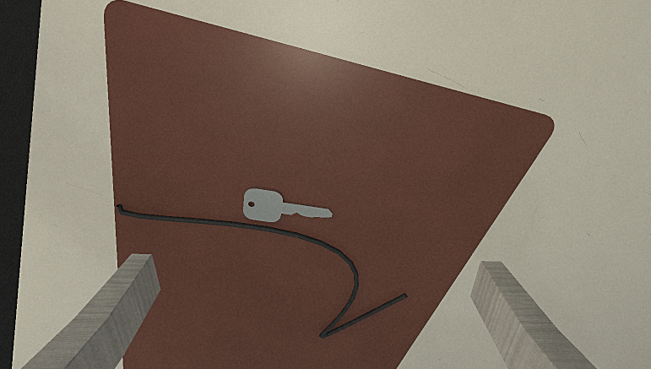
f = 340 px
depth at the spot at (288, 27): 16.2 cm.
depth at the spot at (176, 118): 18.4 cm.
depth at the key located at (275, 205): 21.1 cm.
